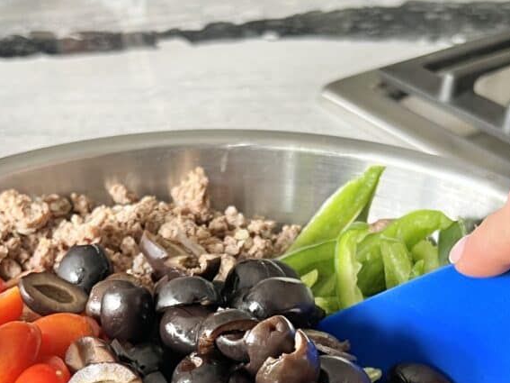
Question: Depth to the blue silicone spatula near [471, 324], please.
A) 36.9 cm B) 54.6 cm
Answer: A) 36.9 cm

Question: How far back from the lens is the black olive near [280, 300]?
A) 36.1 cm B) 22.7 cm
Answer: A) 36.1 cm

